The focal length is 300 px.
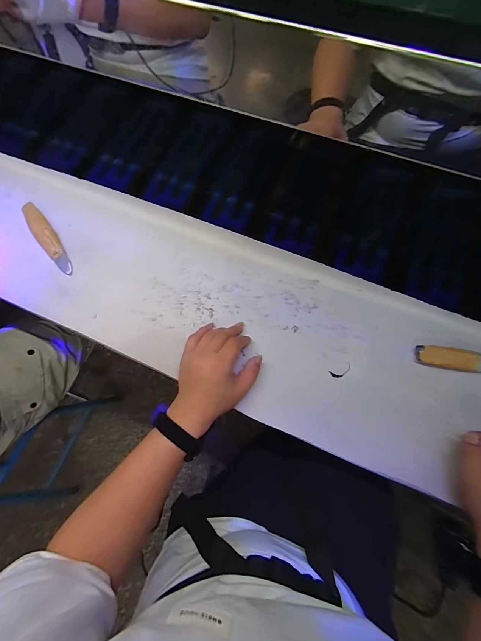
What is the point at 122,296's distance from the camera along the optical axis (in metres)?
0.505

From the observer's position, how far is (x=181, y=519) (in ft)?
1.761

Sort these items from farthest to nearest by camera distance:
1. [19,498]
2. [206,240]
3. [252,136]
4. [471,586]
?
[19,498]
[252,136]
[206,240]
[471,586]

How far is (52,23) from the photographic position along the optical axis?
1.694ft

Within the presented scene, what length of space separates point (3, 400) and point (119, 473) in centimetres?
41.2

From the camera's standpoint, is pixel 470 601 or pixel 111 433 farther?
pixel 111 433

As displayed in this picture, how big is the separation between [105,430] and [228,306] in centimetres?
102.6

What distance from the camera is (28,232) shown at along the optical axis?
1.792 ft

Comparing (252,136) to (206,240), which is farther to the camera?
(252,136)

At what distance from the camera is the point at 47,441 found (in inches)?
48.10

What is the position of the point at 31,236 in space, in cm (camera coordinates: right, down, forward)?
(-37.9, -15.4, 54.4)

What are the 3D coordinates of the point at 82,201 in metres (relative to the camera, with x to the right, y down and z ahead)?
(-0.303, -0.229, 0.573)

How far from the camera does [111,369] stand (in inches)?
50.62

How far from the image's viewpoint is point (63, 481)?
1.210 meters

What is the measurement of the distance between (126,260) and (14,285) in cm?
19.0

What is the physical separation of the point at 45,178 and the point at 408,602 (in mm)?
976

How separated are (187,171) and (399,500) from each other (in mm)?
744

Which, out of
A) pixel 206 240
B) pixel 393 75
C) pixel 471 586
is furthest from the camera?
pixel 393 75

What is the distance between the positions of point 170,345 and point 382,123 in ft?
2.332

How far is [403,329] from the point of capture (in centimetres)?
46.9

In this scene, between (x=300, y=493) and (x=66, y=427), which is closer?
(x=300, y=493)

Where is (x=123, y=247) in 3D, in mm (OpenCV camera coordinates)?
(-208, -132, 534)

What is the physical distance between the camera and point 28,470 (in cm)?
118.3
